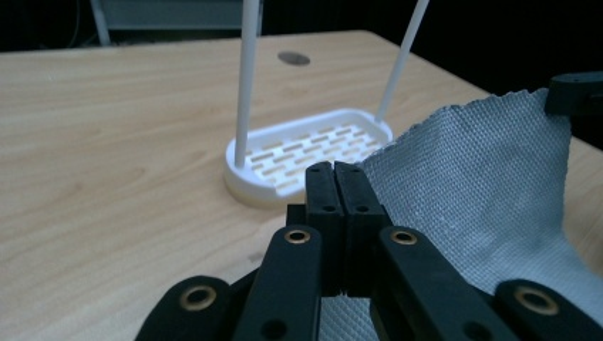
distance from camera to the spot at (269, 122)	32 cm.
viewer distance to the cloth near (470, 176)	19 cm.
